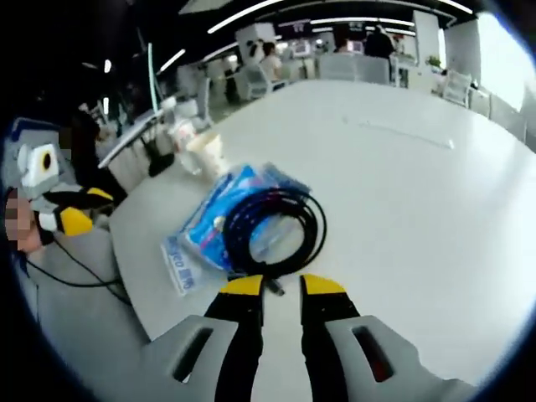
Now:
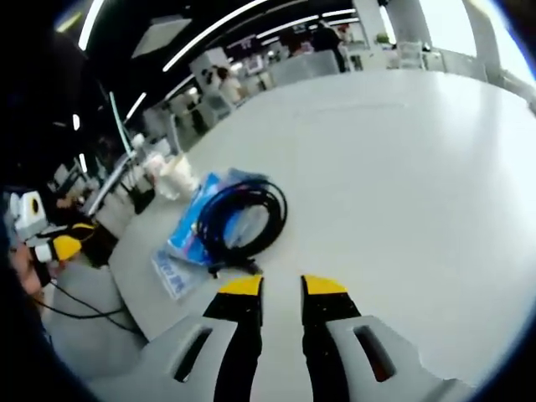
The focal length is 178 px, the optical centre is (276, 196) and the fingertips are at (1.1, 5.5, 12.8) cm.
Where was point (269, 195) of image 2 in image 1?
[307, 209]
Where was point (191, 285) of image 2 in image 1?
[202, 283]
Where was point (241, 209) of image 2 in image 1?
[273, 216]
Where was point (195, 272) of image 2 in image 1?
[209, 271]
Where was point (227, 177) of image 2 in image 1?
[263, 175]
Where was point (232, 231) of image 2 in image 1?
[259, 239]
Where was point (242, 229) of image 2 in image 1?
[271, 240]
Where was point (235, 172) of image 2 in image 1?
[274, 172]
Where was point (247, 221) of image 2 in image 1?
[278, 232]
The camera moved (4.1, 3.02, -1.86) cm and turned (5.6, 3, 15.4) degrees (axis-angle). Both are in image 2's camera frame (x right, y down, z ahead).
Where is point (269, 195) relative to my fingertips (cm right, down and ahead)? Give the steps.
In image 1: (307, 209)
Lens distortion: small
Corrected for the turn = (307, 209) rotated by (-5.6, -3, -15.4) degrees = (302, 219)
Parallax in x = 302 - 269 = 33 px
Pixels from centre = 302 - 276 = 26 px
Depth = (focal length * move right - pixels from centre * move ahead) / parallax = (178 * 4.1 - 26 * (-1.86)) / 33 = (729.8 - (-48.36)) / 33 = 778.16 / 33 = 23.6 cm
Right of the camera = (x - centre x) * depth / focal length = (269 - 276) * 23.6 / 178 = -0.9 cm
Down from the camera = (y - centre y) * depth / focal length = (195 - 196) * 23.6 / 178 = -0.1 cm
From the fingertips = (right, down, depth) - fingertips = (-0.9, -0.1, 23.6) - (1.1, 5.5, 12.8) = (-2.0, -5.6, 10.8) cm
Would closing now pinch that exact spot? no
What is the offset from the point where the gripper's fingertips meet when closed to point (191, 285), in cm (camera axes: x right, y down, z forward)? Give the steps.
In image 1: (202, 283)
Lens distortion: large, but it has little effect on this depth
Corrected for the turn = (202, 283) rotated by (-5.6, -3, -15.4) degrees = (217, 327)
Parallax in y = 327 - 285 = 42 px
Pixels from centre = 327 - 196 = 131 px
Depth = (focal length * move down - pixels from centre * move ahead) / parallax = (178 * 3.02 - 131 * (-1.86)) / 42 = (537.56 - (-243.66)) / 42 = 781.22 / 42 = 18.6 cm
Right of the camera ~ -10.7 cm
Down from the camera ~ 11.2 cm
From the fingertips = (right, down, depth) - fingertips = (-10.7, 11.2, 18.6) - (1.1, 5.5, 12.8) = (-11.8, 5.7, 5.8) cm
Would closing now pinch that exact spot? no
